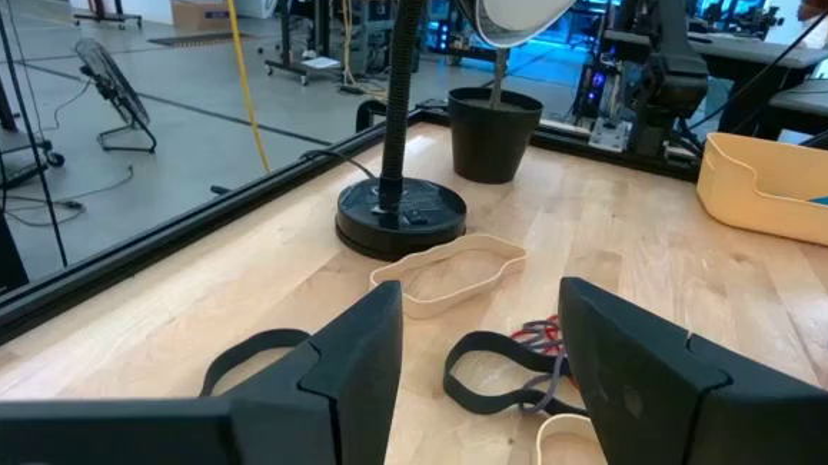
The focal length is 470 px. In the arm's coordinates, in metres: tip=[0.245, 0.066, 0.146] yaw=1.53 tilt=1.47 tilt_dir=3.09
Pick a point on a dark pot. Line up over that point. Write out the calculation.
Dark pot: at (491, 130)
Spot straight below the gripper: below the picture
Offset right in the picture: about 0.060 m
Offset up in the picture: about 0.437 m
Picture right, in the arm's axes = (cos(yaw), sin(yaw)) = (cos(1.53), sin(1.53)) = (0.041, 0.999)
Picture up, in the arm's axes = (-sin(yaw), cos(yaw)) = (-0.999, 0.041)
Move = offset right * picture right + offset up * picture up = 0.060 * (0.041, 0.999) + 0.437 * (-0.999, 0.041) = (-0.434, 0.078) m
Target = tip + move = (0.245, 0.066) + (-0.434, 0.078) = (-0.189, 0.144) m
Length of the move = sqrt((-0.434)^2 + 0.078^2) = 0.441 m
Lined up already (within 0.02 m)? 0.441 >= 0.02, so no
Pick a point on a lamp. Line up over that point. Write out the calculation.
Lamp: at (401, 215)
Spot straight below the gripper: below the picture
Offset right in the picture: about -0.030 m
Offset up in the picture: about 0.289 m
Picture right, in the arm's axes = (cos(yaw), sin(yaw)) = (cos(1.53), sin(1.53)) = (0.041, 0.999)
Picture up, in the arm's axes = (-sin(yaw), cos(yaw)) = (-0.999, 0.041)
Move = offset right * picture right + offset up * picture up = -0.030 * (0.041, 0.999) + 0.289 * (-0.999, 0.041) = (-0.290, -0.018) m
Target = tip + move = (0.245, 0.066) + (-0.290, -0.018) = (-0.045, 0.048) m
Length of the move = sqrt((-0.290)^2 + (-0.018)^2) = 0.291 m
Lined up already (within 0.02 m)? 0.291 >= 0.02, so no
